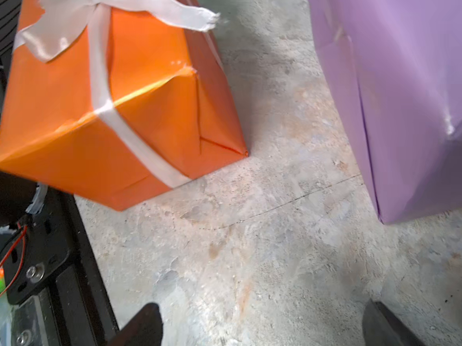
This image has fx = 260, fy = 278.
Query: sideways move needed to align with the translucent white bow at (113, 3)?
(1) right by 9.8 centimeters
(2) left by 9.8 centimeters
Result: 2
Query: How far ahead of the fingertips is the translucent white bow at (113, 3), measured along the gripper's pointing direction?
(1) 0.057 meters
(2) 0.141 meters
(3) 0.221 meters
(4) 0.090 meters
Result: 2
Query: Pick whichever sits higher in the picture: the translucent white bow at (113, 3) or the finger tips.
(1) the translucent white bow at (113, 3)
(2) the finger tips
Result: 1
